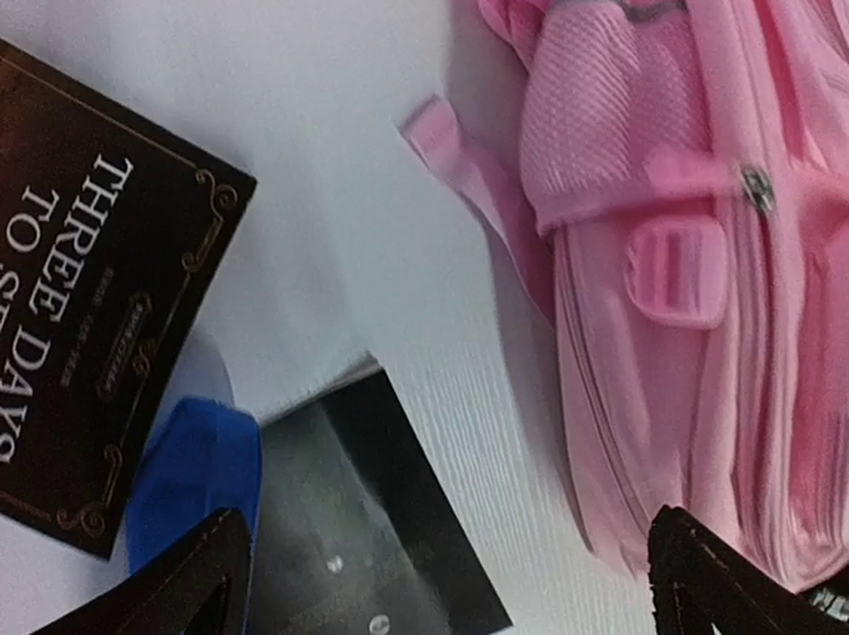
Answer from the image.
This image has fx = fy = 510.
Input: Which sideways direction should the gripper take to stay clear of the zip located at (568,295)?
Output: Left.
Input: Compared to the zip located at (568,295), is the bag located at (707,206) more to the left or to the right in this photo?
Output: Right.
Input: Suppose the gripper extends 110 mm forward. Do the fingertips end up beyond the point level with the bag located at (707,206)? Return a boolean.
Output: True
